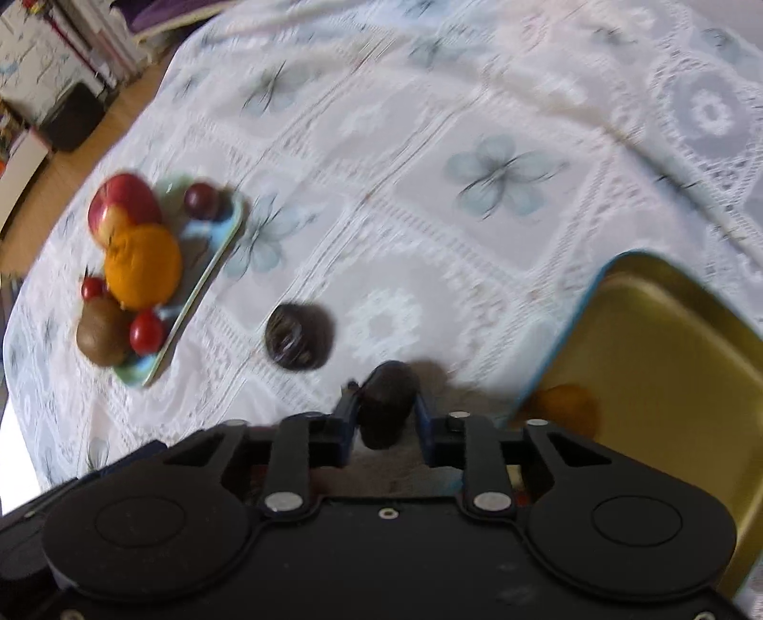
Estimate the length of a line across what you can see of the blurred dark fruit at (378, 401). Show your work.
True size ≈ 2.1 cm
Edge pixels: (358, 393), (409, 415)
Apparent size = √((409 − 358)² + (415 − 393)²) = 56 px
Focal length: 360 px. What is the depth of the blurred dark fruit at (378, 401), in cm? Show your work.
Distance from the camera = focal length × true size / apparent size = 360 × 2.1 / 56 = 13.5 cm
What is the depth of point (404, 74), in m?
0.280
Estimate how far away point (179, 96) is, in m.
0.384
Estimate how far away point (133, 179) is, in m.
0.231
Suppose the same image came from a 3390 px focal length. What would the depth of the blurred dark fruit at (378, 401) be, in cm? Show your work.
Distance from the camera = focal length × true size / apparent size = 3390 × 2.1 / 56 = 127.1 cm
